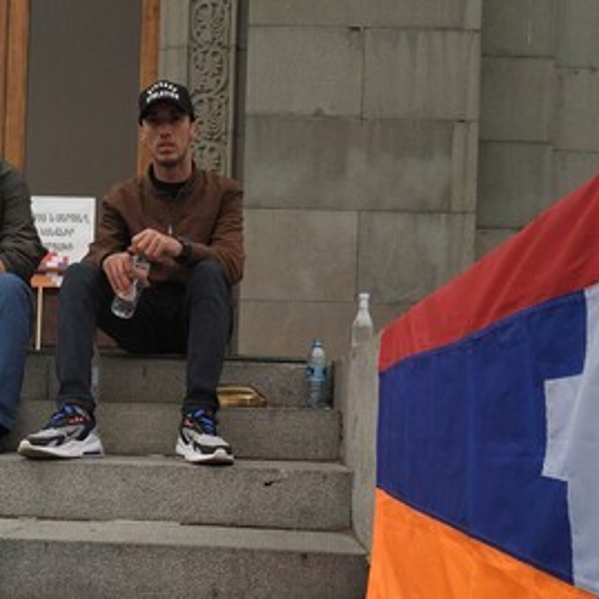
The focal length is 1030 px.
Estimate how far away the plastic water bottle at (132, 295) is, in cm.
443.8
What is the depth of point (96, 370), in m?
4.88
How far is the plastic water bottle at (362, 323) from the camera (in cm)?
637.9
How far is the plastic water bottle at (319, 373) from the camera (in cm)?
501.2
